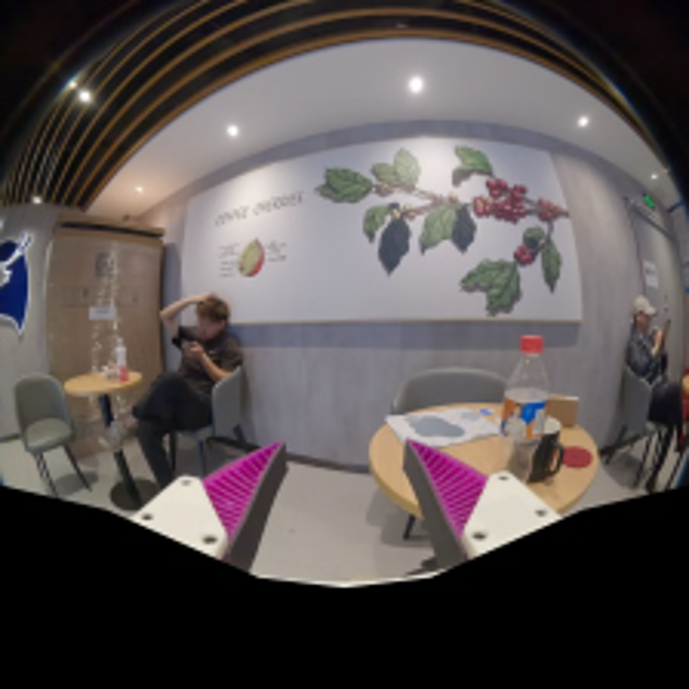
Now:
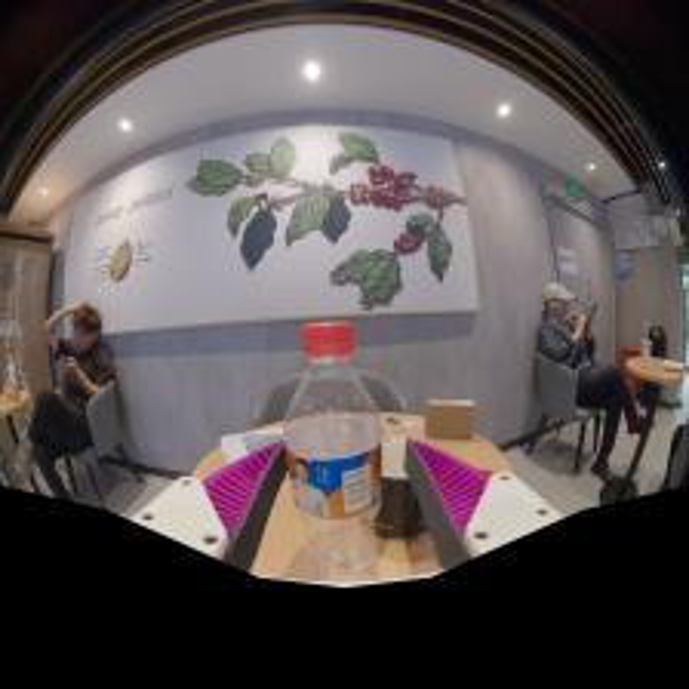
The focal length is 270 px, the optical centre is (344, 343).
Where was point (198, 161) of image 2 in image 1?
[324, 169]
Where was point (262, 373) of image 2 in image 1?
[395, 368]
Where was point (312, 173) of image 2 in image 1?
[437, 185]
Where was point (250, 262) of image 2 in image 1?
[388, 267]
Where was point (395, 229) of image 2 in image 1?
[514, 241]
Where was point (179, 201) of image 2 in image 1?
[311, 205]
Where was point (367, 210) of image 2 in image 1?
[489, 222]
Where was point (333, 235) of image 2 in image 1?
[462, 245]
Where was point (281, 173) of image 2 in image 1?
[409, 184]
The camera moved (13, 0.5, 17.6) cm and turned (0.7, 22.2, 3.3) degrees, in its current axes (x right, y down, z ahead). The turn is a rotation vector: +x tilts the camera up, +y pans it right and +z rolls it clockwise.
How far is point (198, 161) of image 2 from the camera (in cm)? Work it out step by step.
In image 1: (324, 169)
Lens distortion: too large to triangulate
Depth by eye ~ 118.5 cm
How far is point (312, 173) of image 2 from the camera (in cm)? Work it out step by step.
In image 1: (437, 185)
Lens distortion: too large to triangulate
Depth by eye ~ 128.5 cm
